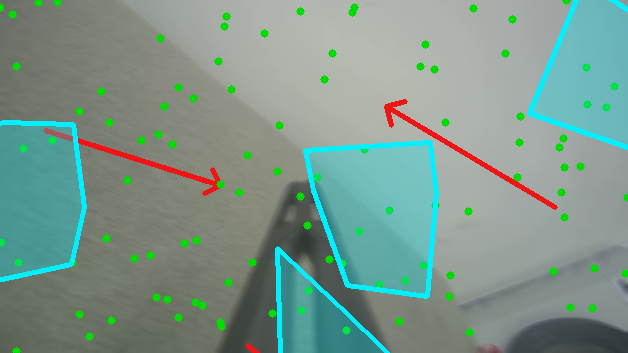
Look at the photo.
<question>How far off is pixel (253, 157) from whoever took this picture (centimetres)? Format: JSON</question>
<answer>{"estimate_cm": 30.6}</answer>
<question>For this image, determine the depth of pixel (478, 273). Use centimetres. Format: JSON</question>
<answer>{"estimate_cm": 102.1}</answer>
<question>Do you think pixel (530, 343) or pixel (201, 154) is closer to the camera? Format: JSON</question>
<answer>{"estimate": "pixel (201, 154)"}</answer>
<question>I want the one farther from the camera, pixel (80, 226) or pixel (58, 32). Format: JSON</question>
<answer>{"estimate": "pixel (58, 32)"}</answer>
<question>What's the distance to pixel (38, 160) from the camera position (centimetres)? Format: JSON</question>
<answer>{"estimate_cm": 14.6}</answer>
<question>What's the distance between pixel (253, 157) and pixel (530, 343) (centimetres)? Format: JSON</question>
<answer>{"estimate_cm": 139.7}</answer>
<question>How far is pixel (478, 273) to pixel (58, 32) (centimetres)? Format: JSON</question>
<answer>{"estimate_cm": 132.6}</answer>
